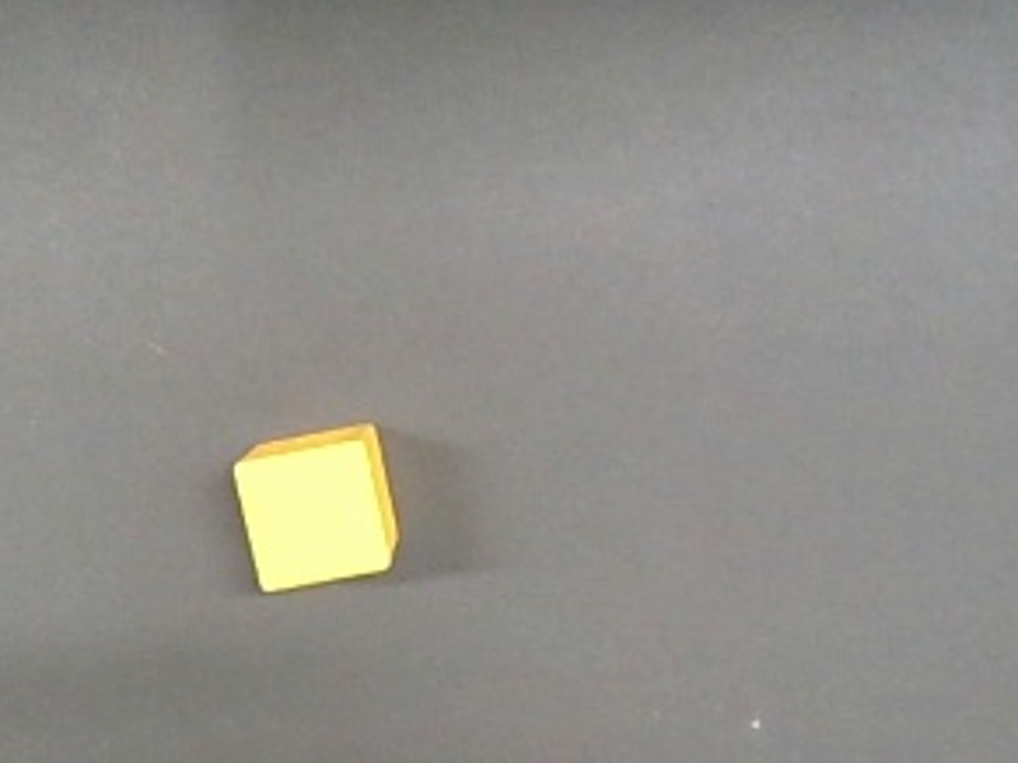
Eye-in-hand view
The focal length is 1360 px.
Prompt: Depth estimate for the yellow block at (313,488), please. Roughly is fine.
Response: About 20 in.

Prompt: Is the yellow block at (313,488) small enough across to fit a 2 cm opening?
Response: No

